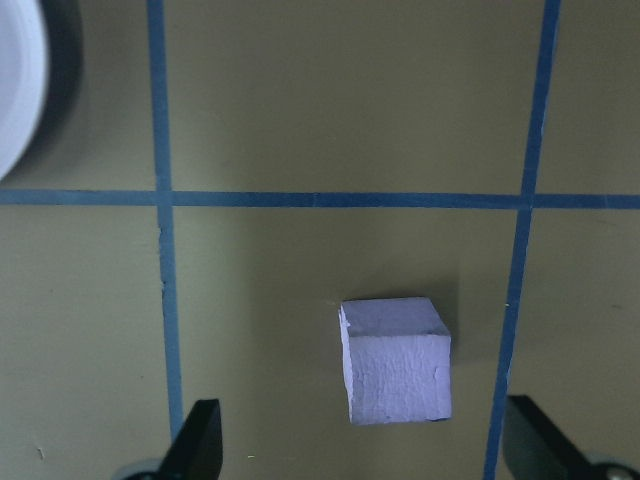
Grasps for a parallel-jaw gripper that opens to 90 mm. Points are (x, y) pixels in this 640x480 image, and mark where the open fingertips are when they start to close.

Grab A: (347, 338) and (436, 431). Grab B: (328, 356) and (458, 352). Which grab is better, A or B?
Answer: B

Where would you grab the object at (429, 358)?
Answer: [[329, 358], [457, 354]]

